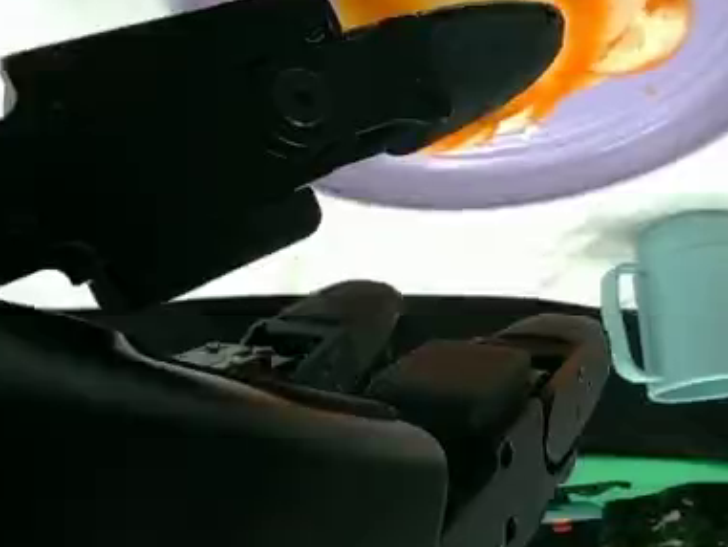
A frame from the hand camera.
* **pixel (706, 92) observed depth:** 26 centimeters
* **pixel (616, 473) depth estimate:** 97 centimeters
* **sensor-to-pixel (448, 194) distance:** 30 centimeters
* **pixel (520, 146) observed depth:** 30 centimeters
* **depth reading for pixel (415, 253):** 44 centimeters
* **pixel (631, 437) depth (from camera):** 87 centimeters
